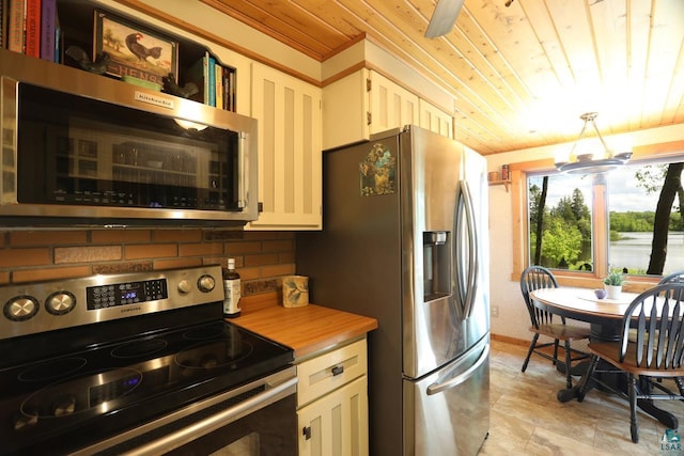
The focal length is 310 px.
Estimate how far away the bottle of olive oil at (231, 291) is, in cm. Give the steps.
Edge pixels: (232, 258), (232, 317)
Actual span ~ 29.0 cm
Span in pixels = 317 - 258 = 59 px
Distance = focal length * actual span / span in pixels = 310 * 29.0 / 59 = 152.4 cm
